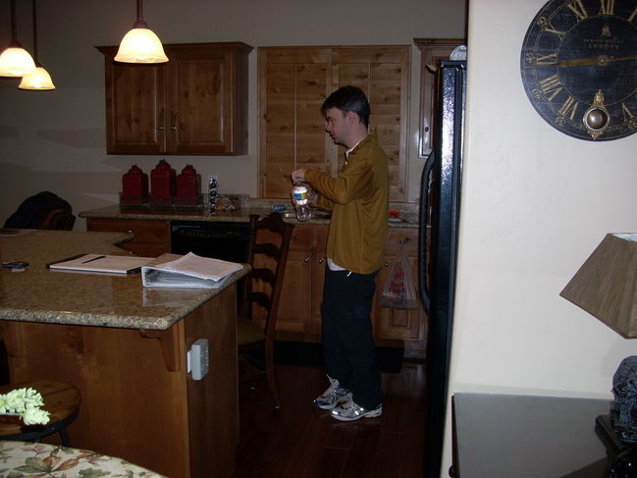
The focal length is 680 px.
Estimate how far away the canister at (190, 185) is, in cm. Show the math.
Endpoints: (188, 164), (188, 205)
Real size ≈ 30.6 cm
Size in the image = 205 − 164 = 41 px
Depth = focal length × real size ÷ size in the image = 680 × 30.6 ÷ 41 = 507.5 cm
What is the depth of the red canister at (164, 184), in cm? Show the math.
Endpoints: (163, 159), (161, 203)
Real size ≈ 33.9 cm
Size in the image = √((163 − 161)² + (203 − 159)²) = 44 px
Depth = focal length × real size ÷ size in the image = 680 × 33.9 ÷ 44 = 523.9 cm
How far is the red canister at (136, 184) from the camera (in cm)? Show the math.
Endpoints: (134, 164), (134, 203)
Real size ≈ 29.6 cm
Size in the image = 203 − 164 = 39 px
Depth = focal length × real size ÷ size in the image = 680 × 29.6 ÷ 39 = 516.1 cm
